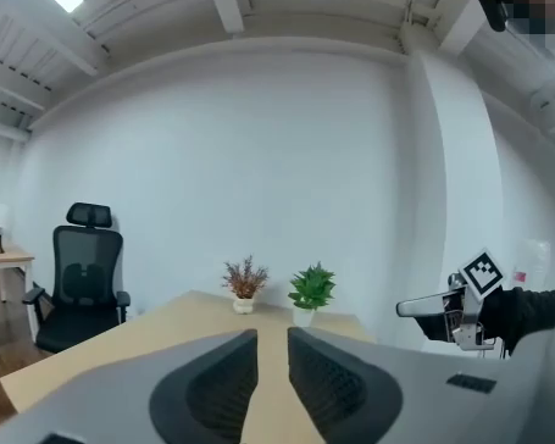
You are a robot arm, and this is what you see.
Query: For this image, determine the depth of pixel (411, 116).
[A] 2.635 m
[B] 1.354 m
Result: [B] 1.354 m
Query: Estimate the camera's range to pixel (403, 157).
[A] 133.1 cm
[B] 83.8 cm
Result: [A] 133.1 cm
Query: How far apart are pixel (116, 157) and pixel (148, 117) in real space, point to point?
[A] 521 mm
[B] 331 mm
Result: [A] 521 mm
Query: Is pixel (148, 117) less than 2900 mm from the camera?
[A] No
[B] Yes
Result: [B] Yes
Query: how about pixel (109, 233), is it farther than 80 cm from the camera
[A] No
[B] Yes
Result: [B] Yes
